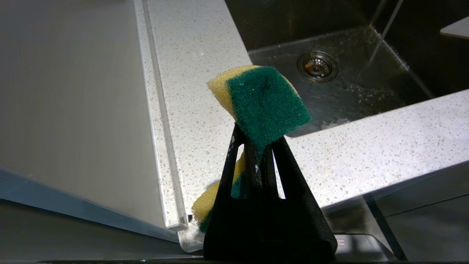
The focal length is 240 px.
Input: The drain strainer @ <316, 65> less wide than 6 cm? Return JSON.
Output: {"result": false}
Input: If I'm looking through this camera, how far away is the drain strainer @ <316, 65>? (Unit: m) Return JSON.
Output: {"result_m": 0.675}
